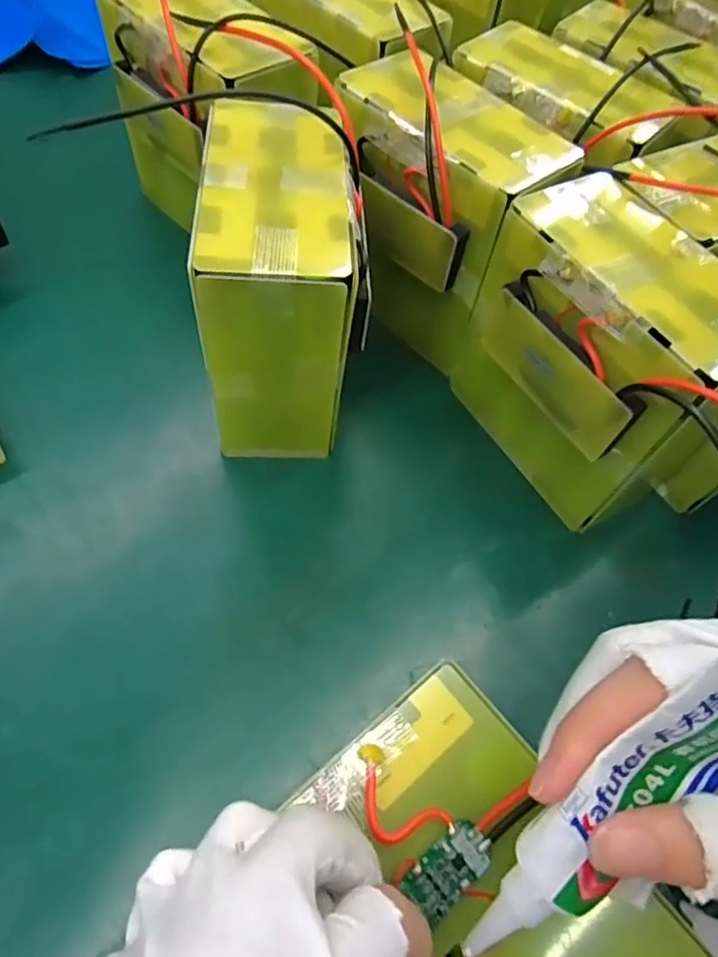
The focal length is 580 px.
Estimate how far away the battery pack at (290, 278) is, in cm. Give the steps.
Edges: (278, 103), (278, 457)
Physical size ~ 21.1 cm
Size in the image = 457 - 103 = 354 px
Depth = focal length * physical size / size in the image = 580 * 21.1 / 354 = 34.6 cm
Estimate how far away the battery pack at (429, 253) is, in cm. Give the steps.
Edges: (521, 110), (381, 323)
Physical size ~ 16.9 cm
Size in the image = sqrt((521 - 381)**2 + (323 - 110)**2) = 255 px
Depth = focal length * physical size / size in the image = 580 * 16.9 / 255 = 38.4 cm
